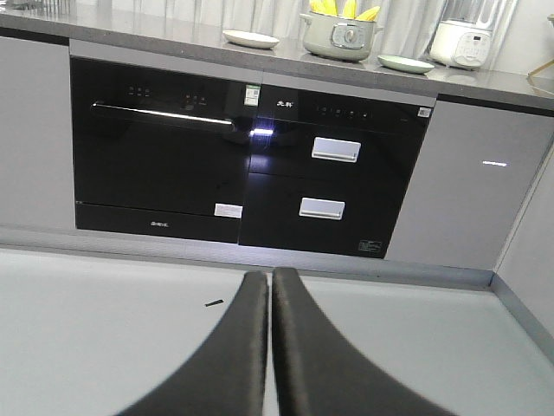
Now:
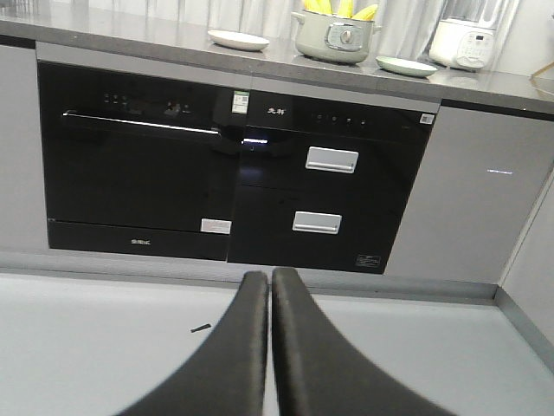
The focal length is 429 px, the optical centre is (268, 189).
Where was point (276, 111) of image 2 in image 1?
[284, 104]
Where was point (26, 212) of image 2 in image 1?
[56, 195]
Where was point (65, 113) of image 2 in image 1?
[94, 104]
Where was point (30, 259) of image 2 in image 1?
[58, 239]
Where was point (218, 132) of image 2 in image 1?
[231, 122]
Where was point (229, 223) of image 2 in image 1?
[240, 207]
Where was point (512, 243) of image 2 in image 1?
[507, 231]
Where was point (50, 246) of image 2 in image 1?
[77, 227]
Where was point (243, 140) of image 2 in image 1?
[253, 131]
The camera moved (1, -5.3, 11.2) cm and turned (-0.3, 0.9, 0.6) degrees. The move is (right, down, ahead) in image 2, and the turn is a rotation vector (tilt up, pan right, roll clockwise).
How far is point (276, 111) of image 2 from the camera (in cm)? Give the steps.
Same point in image 1: (284, 104)
Lens distortion: small
With the camera's turn undone = (284, 104) rotated by (0.3, -0.9, -0.6) degrees = (276, 102)
Shift in y = 102 - 111 = -9 px, too small to triangulate
Depth by eye ≈ 133.9 cm
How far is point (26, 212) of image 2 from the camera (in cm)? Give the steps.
Same point in image 1: (56, 195)
Lens distortion: small
With the camera's turn undone = (56, 195) rotated by (0.3, -0.9, -0.6) degrees = (48, 195)
Shift in x = 48 - 26 = 22 px
Pixels from centre = 48 - 268 = -220 px
Depth = (focal length · move right - pixels from centre · move ahead) / shift = (429 · 1 - (-220) · 11.2) / 22 = (429 - (-2464)) / 22 = 2893 / 22 = 131.5 cm
